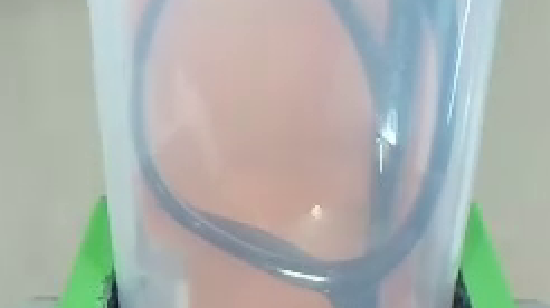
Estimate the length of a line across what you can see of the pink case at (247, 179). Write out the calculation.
Real size ~ 5.6 cm
Endpoints: (107, 184), (473, 173)
Apparent size = sqrt((473 - 107)**2 + (184 - 173)**2) = 366 px
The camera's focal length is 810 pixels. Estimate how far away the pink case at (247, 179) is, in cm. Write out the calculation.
Depth = focal length * real size / apparent size = 810 * 5.6 / 366 = 12.4 cm
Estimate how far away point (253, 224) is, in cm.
12.1
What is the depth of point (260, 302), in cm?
12.4
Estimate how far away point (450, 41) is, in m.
0.116
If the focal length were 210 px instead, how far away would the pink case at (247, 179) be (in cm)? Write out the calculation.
Depth = focal length * real size / apparent size = 210 * 5.6 / 366 = 3.2 cm
